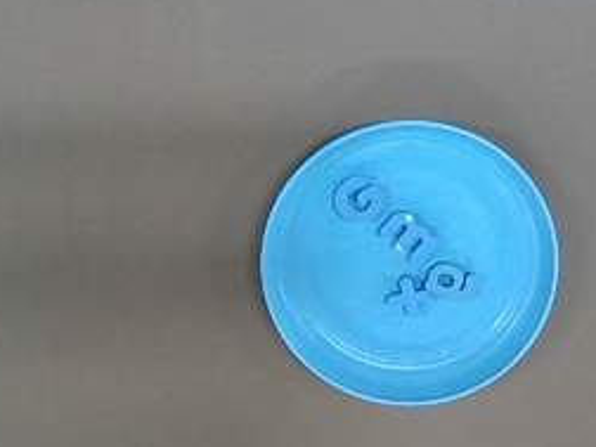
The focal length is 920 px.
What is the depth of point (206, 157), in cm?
62.3
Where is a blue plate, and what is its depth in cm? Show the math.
Pixel: (407, 263)
Edge pixels: (261, 263), (556, 263)
Size in the image = 556 - 261 = 295 px
Real size: about 19.7 cm
Depth = focal length * real size / size in the image = 920 * 19.7 / 295 = 61.4 cm
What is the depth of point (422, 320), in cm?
63.4
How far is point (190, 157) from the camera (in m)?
0.623
